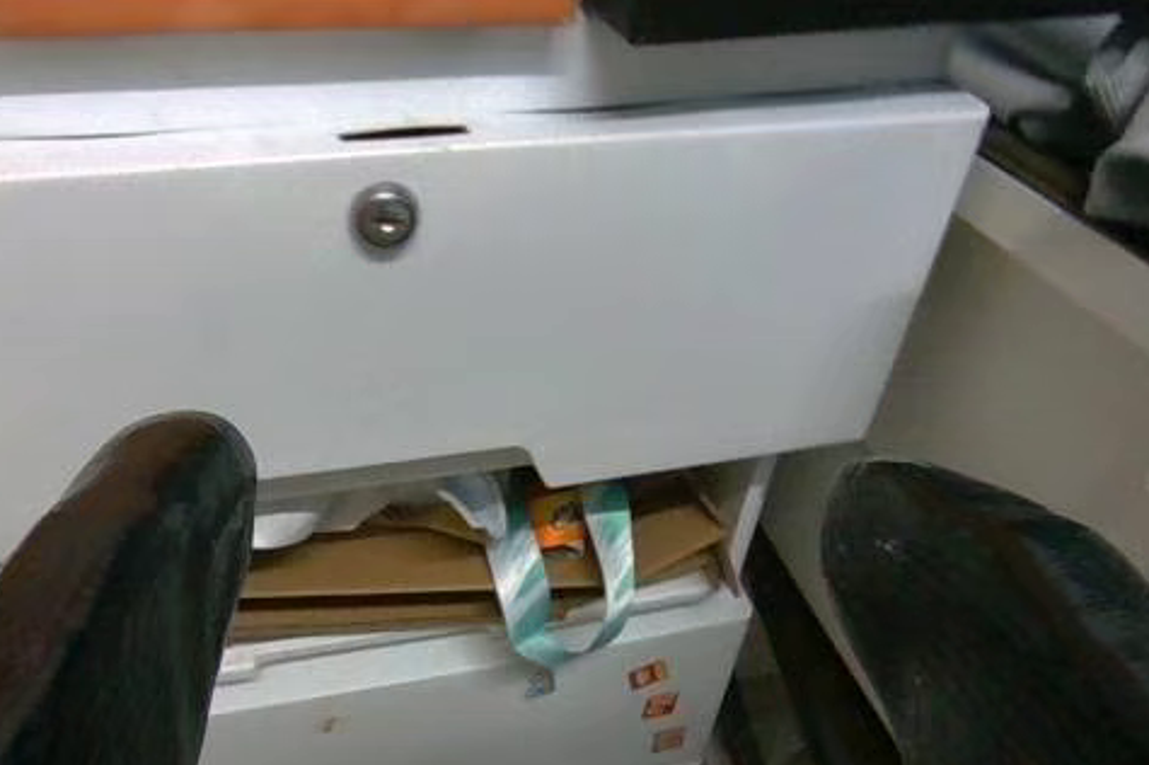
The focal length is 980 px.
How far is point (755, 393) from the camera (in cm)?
38.0
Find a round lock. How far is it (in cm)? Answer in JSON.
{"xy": [383, 216], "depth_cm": 29.4}
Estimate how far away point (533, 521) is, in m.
0.45
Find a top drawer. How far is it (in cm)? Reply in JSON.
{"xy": [620, 296], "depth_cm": 33.4}
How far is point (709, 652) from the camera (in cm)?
52.9
